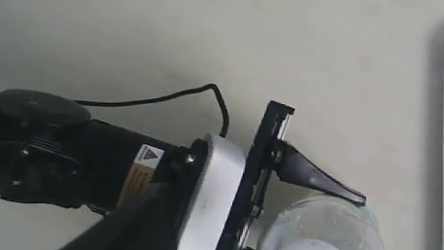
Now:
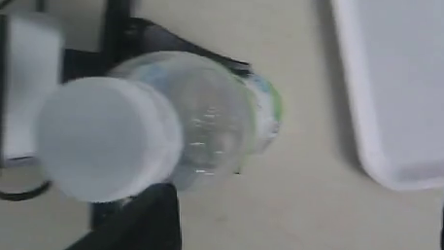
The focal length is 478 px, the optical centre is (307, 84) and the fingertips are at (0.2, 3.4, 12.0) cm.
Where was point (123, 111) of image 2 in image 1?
out of view
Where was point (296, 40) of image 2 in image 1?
[403, 176]
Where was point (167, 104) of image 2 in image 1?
out of view
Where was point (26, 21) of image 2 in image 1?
[222, 151]
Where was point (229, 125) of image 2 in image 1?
out of view
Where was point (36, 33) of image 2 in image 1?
[228, 162]
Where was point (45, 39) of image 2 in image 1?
[235, 169]
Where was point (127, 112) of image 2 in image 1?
out of view
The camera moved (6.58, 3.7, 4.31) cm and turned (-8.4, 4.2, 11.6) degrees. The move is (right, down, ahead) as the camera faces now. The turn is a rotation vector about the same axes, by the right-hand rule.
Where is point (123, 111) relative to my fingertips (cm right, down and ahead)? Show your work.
Match in image 1: out of view, so can't triangulate
Depth by eye: about 14.6 cm
Right of the camera = (x - centre x) * depth / focal length = (123 - 307) * 14.6 / 478 = -5.6 cm
Down from the camera = (y - centre y) * depth / focal length = (111 - 84) * 14.6 / 478 = 0.8 cm
From the fingertips = (right, down, depth) - fingertips = (-5.6, 0.8, 14.6) - (0.2, 3.4, 12.0) = (-5.8, -2.6, 2.6) cm
Between the fingers? no
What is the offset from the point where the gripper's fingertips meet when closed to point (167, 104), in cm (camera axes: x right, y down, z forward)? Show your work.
Match in image 1: out of view, so can't triangulate
Depth by eye: about 16.0 cm
Right of the camera = (x - centre x) * depth / focal length = (167 - 307) * 16.0 / 478 = -4.7 cm
Down from the camera = (y - centre y) * depth / focal length = (104 - 84) * 16.0 / 478 = 0.7 cm
From the fingertips = (right, down, depth) - fingertips = (-4.7, 0.7, 16.0) - (0.2, 3.4, 12.0) = (-4.9, -2.7, 4.0) cm
Between the fingers? no
